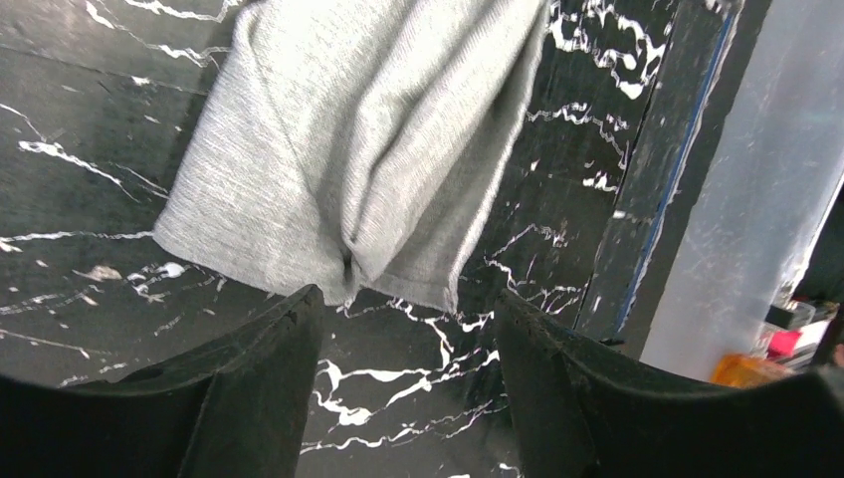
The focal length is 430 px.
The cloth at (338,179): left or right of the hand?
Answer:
Pretty sure it's left.
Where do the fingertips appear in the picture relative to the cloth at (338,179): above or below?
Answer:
The fingertips appear below the cloth at (338,179) in the picture.
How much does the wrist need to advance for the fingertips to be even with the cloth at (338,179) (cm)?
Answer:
About 4.5 cm.
